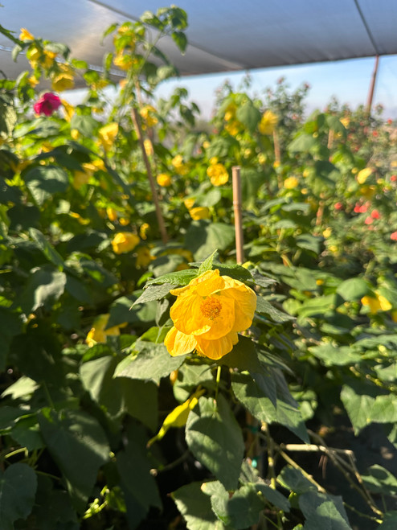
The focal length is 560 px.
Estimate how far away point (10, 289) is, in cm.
68.8
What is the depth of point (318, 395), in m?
0.765
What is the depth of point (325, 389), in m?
0.756
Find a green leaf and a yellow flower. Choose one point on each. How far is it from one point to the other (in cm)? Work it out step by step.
Green leaf: at (75, 449), depth ≈ 52.1 cm
Yellow flower: at (210, 315), depth ≈ 38.8 cm
Offset across the image ≈ 18.3 cm
Depth offset = 52.1 − 38.8 = 13.3 cm
Total distance = √(offset across the image² + depth offset²) = √(18.3² + 13.3²) = 22.6 cm
